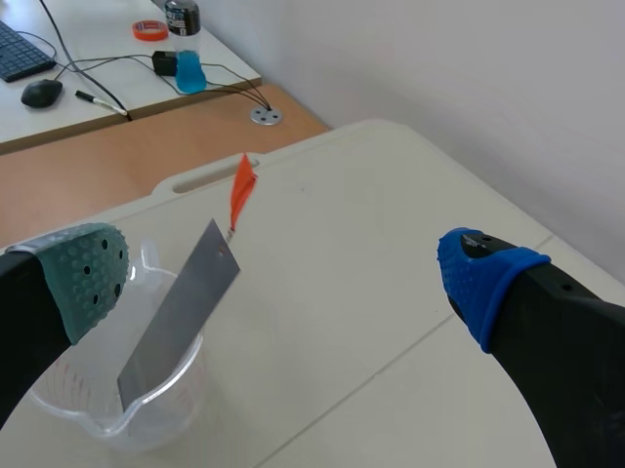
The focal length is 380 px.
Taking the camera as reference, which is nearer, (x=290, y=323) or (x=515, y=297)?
(x=515, y=297)

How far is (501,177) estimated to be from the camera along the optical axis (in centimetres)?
59.9

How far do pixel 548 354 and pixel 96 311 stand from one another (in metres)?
0.106

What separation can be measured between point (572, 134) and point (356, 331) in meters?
0.405

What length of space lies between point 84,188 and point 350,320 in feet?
1.880

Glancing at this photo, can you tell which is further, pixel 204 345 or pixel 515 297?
pixel 204 345

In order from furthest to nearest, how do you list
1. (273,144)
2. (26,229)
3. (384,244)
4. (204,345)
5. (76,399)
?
(273,144) > (26,229) > (384,244) > (204,345) > (76,399)

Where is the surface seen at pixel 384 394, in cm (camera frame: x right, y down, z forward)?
(5.1, 12.5, 29.2)

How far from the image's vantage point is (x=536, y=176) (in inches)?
21.77

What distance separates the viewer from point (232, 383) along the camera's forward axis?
0.931ft

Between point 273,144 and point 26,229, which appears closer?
point 26,229

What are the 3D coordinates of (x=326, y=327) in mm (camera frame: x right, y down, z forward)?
(7, 81, 323)

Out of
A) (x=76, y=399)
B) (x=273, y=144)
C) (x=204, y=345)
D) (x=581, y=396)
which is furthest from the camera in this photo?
(x=273, y=144)

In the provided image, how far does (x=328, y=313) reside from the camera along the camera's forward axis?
1.087 ft

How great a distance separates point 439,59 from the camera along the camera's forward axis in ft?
1.958

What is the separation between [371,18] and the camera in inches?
26.15

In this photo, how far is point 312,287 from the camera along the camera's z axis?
34.7cm

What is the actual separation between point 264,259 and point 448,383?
19.0 centimetres

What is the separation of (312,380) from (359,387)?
0.120ft

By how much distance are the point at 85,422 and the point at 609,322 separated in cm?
20.6

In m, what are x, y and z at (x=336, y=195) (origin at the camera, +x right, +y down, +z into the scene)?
(0.020, -0.040, 0.425)

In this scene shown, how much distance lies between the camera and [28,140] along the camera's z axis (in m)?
0.728

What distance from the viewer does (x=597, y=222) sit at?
0.512 m
